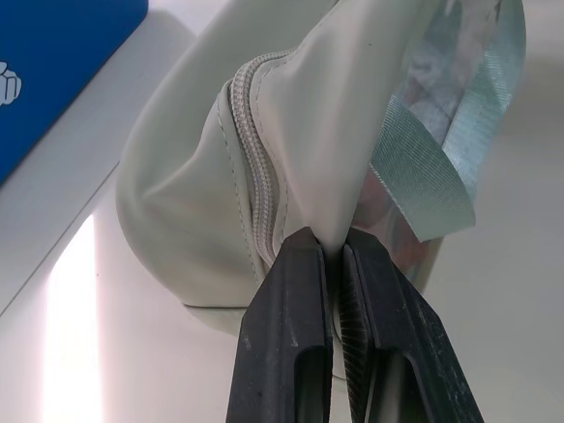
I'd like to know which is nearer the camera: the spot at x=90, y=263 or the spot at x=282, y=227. the spot at x=282, y=227
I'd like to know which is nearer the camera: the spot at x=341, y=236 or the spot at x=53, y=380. the spot at x=341, y=236
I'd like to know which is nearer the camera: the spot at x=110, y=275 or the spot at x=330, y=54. the spot at x=330, y=54
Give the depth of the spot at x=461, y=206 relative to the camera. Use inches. Depth: 5.0 inches.
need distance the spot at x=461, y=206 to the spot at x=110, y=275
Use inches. approx 9.0 inches
